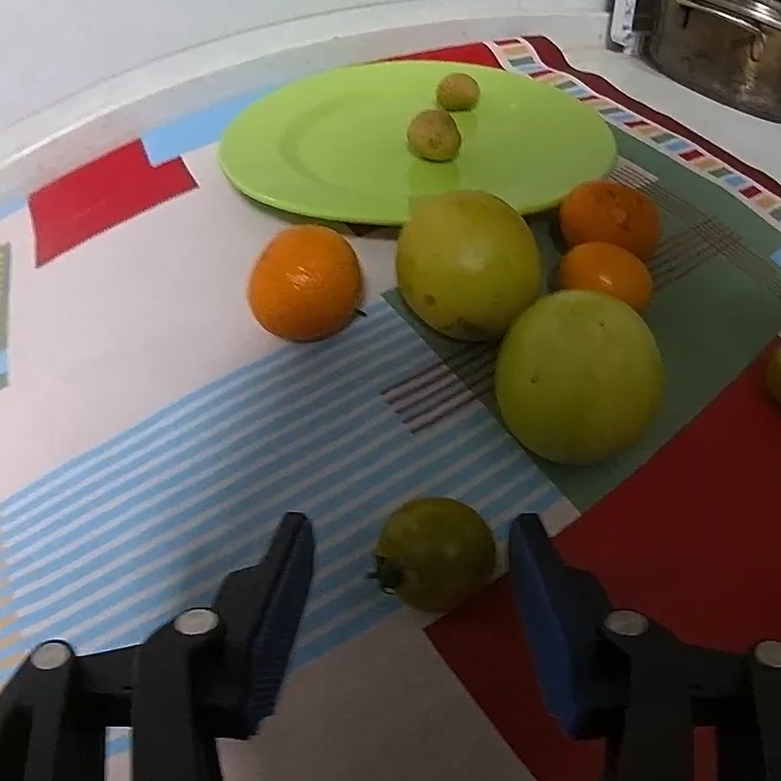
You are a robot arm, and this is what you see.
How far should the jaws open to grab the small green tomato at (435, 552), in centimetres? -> 2.8 centimetres.
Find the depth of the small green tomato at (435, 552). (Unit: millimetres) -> 112 millimetres.
